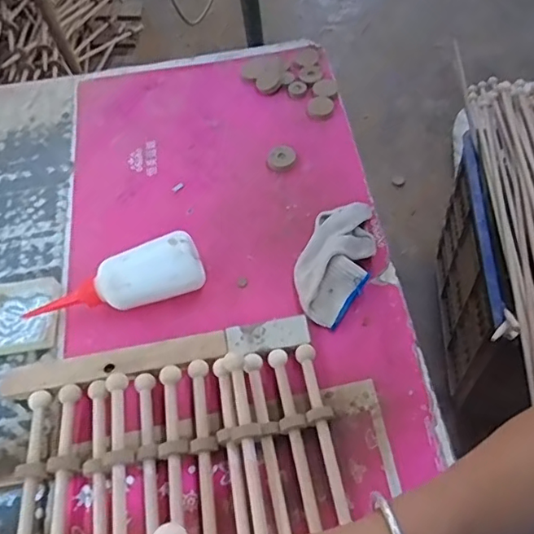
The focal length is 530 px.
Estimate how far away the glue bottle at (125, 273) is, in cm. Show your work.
Edge pixels: (22, 315), (200, 256)
True size ≈ 19.2 cm
Size in the image = √((200 - 22)² + (315 - 256)²) = 188 px
Distance = focal length × true size / size in the image = 530 × 19.2 / 188 = 54.1 cm
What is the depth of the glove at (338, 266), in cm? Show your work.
Edge pixels: (366, 203), (312, 321)
True size ≈ 14.0 cm
Size in the image = √((366 - 312)² + (321 - 203)²) = 130 px
Distance = focal length × true size / size in the image = 530 × 14.0 / 130 = 57.1 cm
